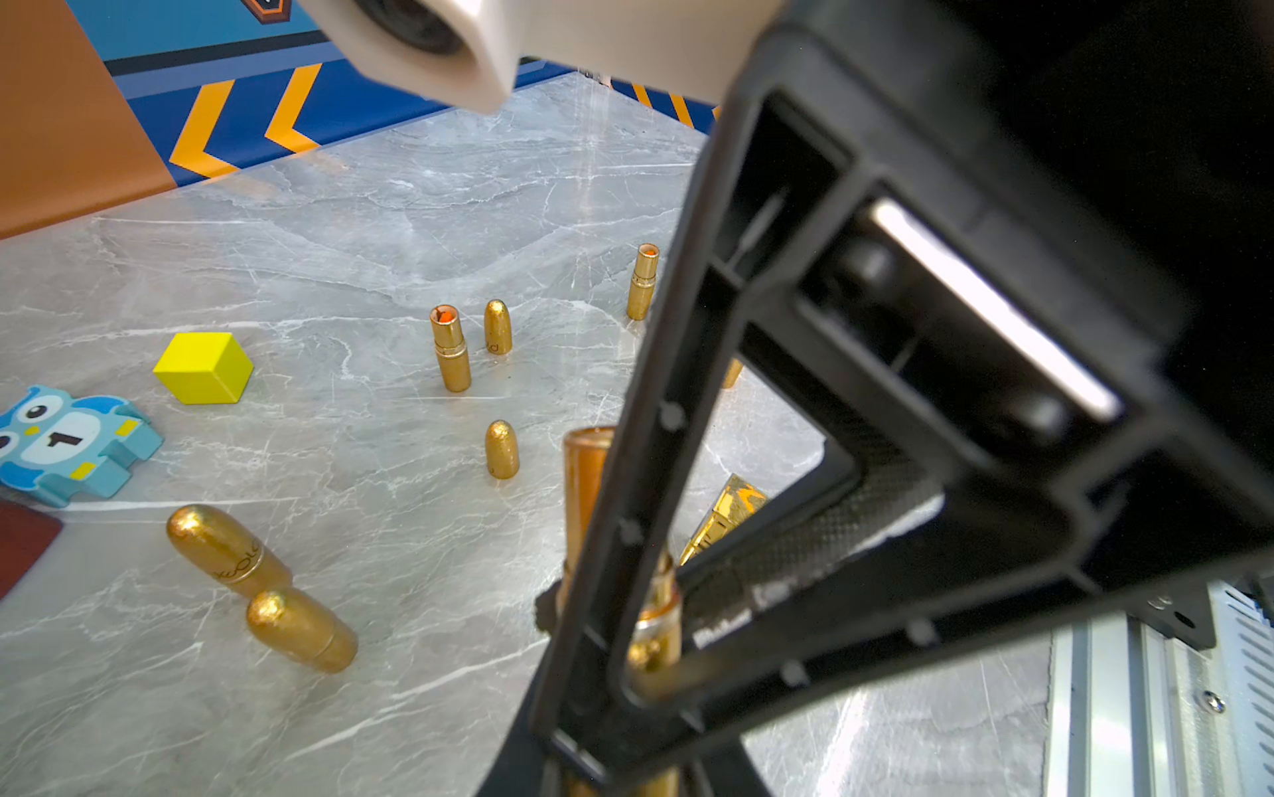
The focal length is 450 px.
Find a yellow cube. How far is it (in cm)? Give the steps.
Position in the image: (206, 366)
Edges: (203, 333), (203, 404)
Size in pixels = 404 - 333 = 71 px
Actual size ≈ 4.0 cm
Distance from the camera = focal length × actual size / size in pixels = 450 × 4.0 / 71 = 25.4 cm
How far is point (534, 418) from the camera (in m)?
0.30
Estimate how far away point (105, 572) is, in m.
0.21
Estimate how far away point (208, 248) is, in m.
0.35
